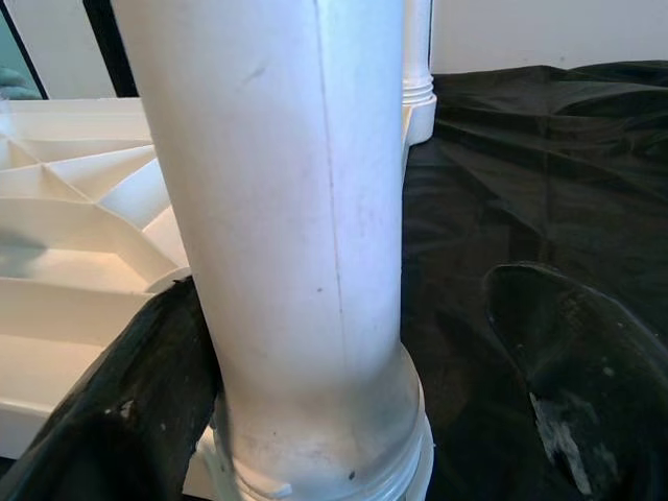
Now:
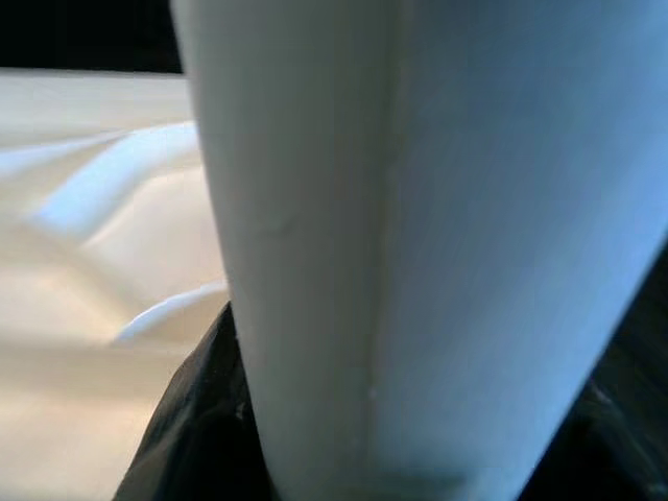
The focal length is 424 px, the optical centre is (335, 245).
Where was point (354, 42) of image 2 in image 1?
out of view
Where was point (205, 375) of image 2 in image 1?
on the gripper
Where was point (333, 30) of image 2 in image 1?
out of view
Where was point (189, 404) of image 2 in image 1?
on the gripper
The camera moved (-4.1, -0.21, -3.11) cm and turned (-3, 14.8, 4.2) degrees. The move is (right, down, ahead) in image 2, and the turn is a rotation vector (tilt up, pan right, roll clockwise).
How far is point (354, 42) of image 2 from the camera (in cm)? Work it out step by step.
Match in image 1: out of view, so can't triangulate
Depth by eye ≈ 3.8 cm
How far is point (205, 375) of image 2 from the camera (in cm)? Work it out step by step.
Match in image 1: it moves with the camera, so can't triangulate
Depth by eye ≈ 6.1 cm
